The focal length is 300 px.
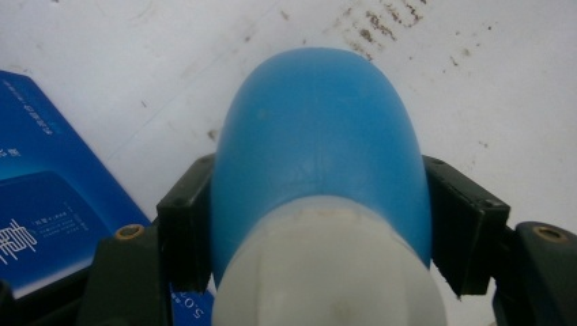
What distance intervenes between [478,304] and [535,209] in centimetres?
8.6

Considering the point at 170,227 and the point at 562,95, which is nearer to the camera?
the point at 170,227

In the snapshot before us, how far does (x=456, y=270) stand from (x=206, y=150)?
190mm

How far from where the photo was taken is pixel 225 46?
219 mm

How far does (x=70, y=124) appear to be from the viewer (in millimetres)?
230

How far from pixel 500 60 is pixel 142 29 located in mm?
263

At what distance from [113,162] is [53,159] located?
0.044 meters

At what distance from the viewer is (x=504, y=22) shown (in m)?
0.207

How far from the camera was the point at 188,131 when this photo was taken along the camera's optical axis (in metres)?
0.228

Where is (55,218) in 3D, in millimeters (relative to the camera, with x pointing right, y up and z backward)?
(-132, -31, -166)

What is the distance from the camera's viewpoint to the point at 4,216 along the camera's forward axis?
14.3cm

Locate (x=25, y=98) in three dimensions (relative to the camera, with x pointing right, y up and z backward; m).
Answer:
(-0.187, 0.046, -0.208)

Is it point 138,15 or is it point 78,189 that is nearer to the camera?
point 78,189

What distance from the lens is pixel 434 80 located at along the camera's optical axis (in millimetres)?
214

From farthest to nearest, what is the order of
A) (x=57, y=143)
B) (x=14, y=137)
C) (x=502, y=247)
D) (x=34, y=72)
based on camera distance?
(x=34, y=72) > (x=57, y=143) > (x=14, y=137) > (x=502, y=247)

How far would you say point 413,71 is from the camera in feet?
0.702

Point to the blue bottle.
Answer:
(320,148)

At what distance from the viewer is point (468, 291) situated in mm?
77

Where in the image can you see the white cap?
[327, 272]
